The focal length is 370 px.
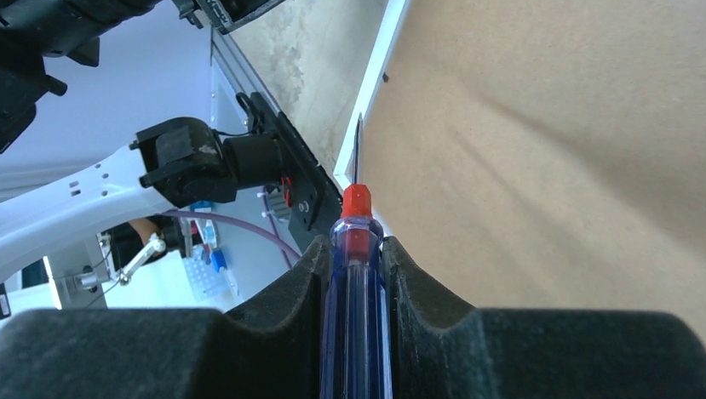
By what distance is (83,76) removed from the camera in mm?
557

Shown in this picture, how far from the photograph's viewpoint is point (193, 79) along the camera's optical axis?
2.136 feet

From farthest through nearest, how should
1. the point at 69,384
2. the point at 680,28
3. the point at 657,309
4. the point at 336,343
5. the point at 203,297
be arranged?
the point at 203,297 > the point at 657,309 > the point at 680,28 > the point at 336,343 > the point at 69,384

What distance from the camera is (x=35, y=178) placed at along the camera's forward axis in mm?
618

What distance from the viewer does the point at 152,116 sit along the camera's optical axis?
25.89 inches

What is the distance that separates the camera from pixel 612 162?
156mm

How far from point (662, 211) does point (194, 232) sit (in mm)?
1657

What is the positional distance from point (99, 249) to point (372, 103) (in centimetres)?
111.6

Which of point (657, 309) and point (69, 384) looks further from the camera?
point (657, 309)

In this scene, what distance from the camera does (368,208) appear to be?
152 mm

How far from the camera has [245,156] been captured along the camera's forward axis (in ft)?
1.369

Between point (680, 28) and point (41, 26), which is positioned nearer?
point (680, 28)

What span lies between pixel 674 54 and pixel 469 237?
0.136 meters

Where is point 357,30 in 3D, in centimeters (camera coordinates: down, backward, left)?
(-13.7, -29.9, -0.3)

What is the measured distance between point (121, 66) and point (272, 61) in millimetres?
294

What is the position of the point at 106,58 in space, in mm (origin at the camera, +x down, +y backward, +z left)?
(-211, -556, 367)

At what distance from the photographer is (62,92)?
0.849 feet

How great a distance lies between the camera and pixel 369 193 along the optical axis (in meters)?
0.158

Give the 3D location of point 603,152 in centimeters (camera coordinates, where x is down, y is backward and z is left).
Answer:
(-2.1, -15.8, -11.0)

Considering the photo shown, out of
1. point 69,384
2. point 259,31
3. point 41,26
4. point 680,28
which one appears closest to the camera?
point 69,384

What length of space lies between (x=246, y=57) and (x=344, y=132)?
0.257m

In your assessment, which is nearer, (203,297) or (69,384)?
(69,384)

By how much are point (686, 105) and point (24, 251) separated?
1.611ft
